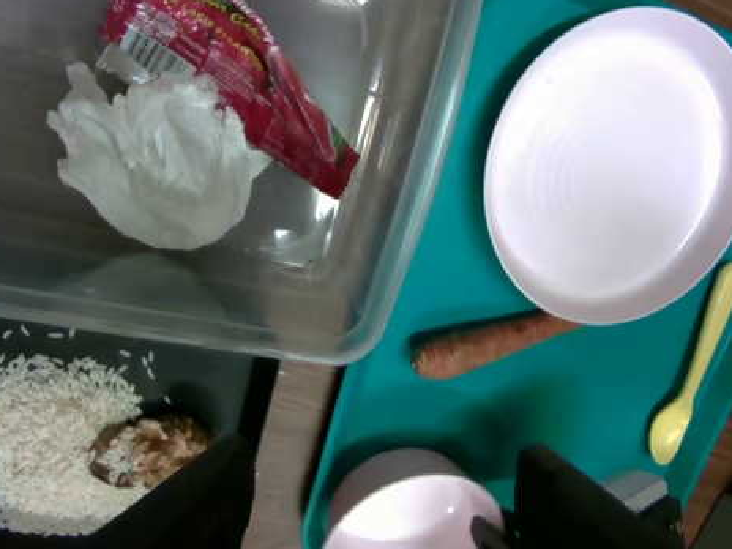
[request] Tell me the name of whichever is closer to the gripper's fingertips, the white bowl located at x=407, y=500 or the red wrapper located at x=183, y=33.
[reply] The red wrapper
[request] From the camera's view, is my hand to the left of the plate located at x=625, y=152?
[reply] Yes
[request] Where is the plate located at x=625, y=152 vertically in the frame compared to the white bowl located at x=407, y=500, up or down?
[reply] Up
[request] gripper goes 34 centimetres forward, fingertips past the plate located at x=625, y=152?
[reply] Yes
